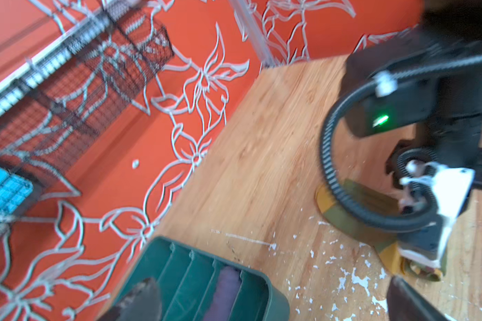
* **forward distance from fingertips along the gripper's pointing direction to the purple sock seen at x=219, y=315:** 14.2 centimetres
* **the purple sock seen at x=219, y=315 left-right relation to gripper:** Left
